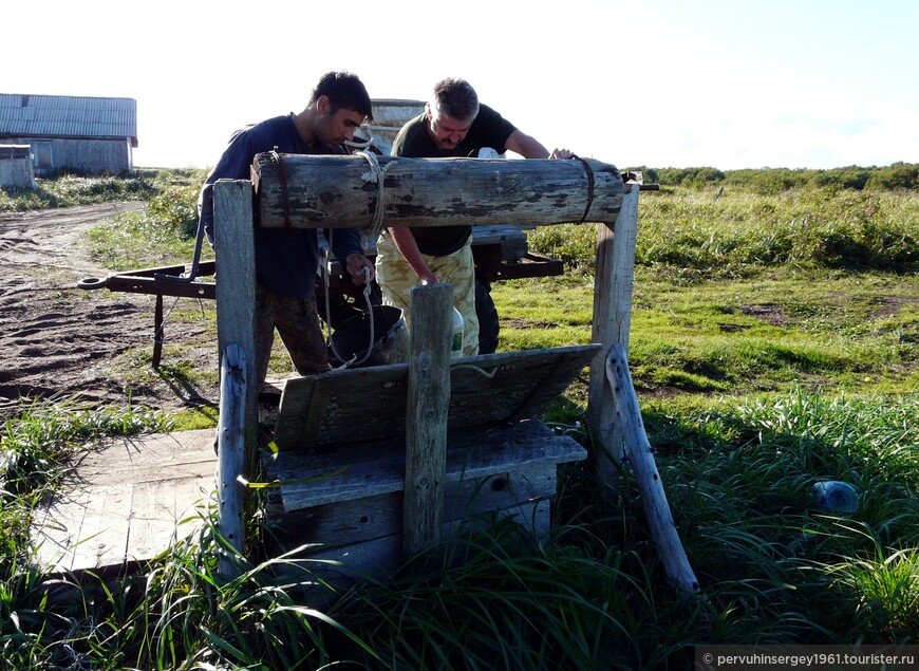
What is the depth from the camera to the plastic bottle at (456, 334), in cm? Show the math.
Edge pixels: (457, 309), (456, 356)
Actual size across the line of sight ≈ 25.1 cm
Apparent size = √((457 - 456)² + (356 - 309)²) = 47 px
Focal length ≈ 760 px
Distance from the camera = focal length · actual size / apparent size = 760 · 25.1 / 47 = 405.9 cm
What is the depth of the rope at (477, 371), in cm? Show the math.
Edge pixels: (453, 368), (495, 373)
Actual size across the line of sight ≈ 16.1 cm
Apparent size = √((495 - 453)² + (373 - 368)²) = 42 px
Distance from the camera = focal length · actual size / apparent size = 760 · 16.1 / 42 = 291.3 cm
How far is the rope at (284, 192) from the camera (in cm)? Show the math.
Edge pixels: (275, 147), (289, 227)
Actual size across the line of sight ≈ 29.0 cm
Apparent size = √((289 - 275)² + (227 - 147)²) = 81 px
Distance from the camera = focal length · actual size / apparent size = 760 · 29.0 / 81 = 272.1 cm
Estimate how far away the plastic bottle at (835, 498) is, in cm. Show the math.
Edge pixels: (811, 493), (859, 498)
Actual size across the line of sight ≈ 24.2 cm
Apparent size = √((859 - 811)² + (498 - 493)²) = 48 px
Distance from the camera = focal length · actual size / apparent size = 760 · 24.2 / 48 = 383.2 cm
